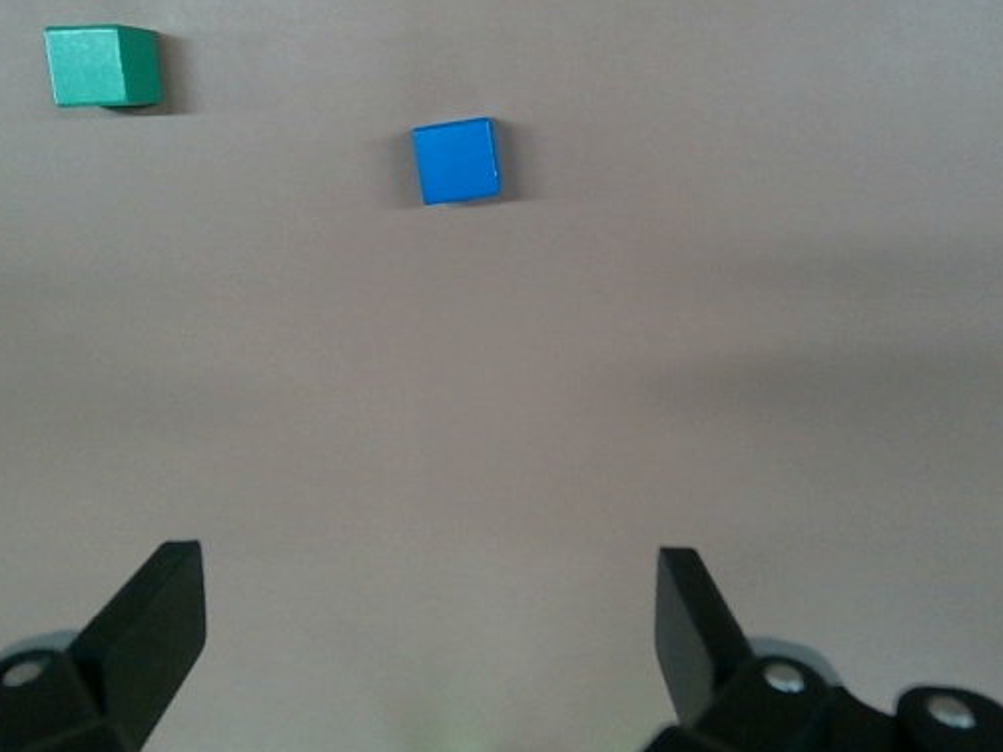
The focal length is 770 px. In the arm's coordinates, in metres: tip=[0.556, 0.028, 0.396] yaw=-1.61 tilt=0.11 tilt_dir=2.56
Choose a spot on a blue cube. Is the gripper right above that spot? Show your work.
Blue cube: at (453, 160)
Going straight down, the gripper lands at: (500, 250)
Gap right in the image ≈ -0.028 m
Gap up in the image ≈ 0.066 m
Image right, in the arm's axes = (cos(yaw), sin(yaw)) = (cos(-1.61), sin(-1.61)) = (-0.039, -0.999)
Image up, in the arm's axes = (-sin(yaw), cos(yaw)) = (0.999, -0.039)
Move = gap right × image right + gap up × image up = -0.028 × (-0.039, -0.999) + 0.066 × (0.999, -0.039) = (0.067, 0.025) m
Goal = tip + move = (0.556, 0.028) + (0.067, 0.025) = (0.623, 0.053) m
Length of the move = √(0.067² + 0.025²) = 0.072 m
Lined up (within 0.02 m)? 0.072 ≥ 0.02, so no
